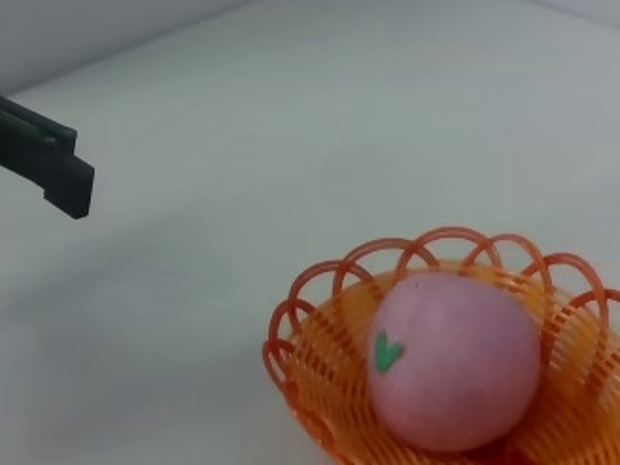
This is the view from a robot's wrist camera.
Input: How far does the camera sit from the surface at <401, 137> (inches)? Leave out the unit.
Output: 26.2
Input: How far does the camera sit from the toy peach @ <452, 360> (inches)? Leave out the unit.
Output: 15.8
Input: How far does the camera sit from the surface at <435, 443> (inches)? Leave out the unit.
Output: 16.1
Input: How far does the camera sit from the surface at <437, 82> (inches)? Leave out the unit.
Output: 28.4
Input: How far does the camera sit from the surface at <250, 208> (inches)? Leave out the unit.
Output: 24.8
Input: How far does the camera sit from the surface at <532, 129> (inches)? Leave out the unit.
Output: 25.1
